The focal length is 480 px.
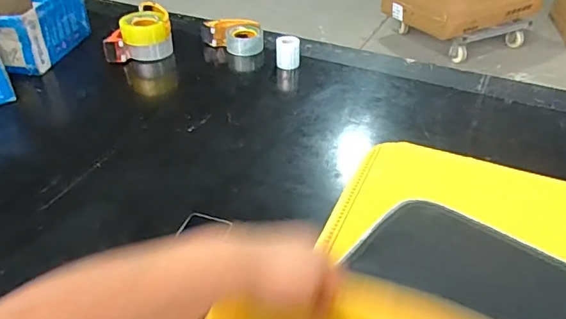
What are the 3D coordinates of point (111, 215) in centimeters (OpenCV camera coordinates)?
(-29.5, 9.7, 82.8)

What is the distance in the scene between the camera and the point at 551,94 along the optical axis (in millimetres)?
1123

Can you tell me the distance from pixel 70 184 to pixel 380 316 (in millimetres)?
661

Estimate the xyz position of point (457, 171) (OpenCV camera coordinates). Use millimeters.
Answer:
(320, 23, 881)

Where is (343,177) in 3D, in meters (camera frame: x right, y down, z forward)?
(0.111, 0.032, 0.882)

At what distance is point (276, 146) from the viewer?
961 millimetres

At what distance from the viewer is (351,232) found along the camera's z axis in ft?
2.531

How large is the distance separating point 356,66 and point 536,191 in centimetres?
56.6

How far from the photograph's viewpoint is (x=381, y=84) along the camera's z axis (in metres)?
1.186

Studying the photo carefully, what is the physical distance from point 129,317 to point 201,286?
0.057 meters

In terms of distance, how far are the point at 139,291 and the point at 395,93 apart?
93.2cm

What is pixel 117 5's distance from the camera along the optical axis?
1659 millimetres

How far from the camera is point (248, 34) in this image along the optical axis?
1320 mm

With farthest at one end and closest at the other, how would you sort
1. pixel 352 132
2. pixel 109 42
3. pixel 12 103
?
pixel 109 42 > pixel 12 103 > pixel 352 132

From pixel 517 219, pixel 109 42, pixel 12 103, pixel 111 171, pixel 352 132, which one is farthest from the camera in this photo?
pixel 109 42

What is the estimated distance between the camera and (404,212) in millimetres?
772

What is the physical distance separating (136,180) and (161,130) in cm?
12.5

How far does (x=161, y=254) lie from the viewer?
0.353 m

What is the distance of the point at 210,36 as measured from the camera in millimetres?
1346

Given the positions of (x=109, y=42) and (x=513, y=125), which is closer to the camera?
(x=513, y=125)

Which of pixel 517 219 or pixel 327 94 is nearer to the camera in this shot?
pixel 517 219

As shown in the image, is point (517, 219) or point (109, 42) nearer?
point (517, 219)

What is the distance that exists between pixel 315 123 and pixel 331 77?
0.239m
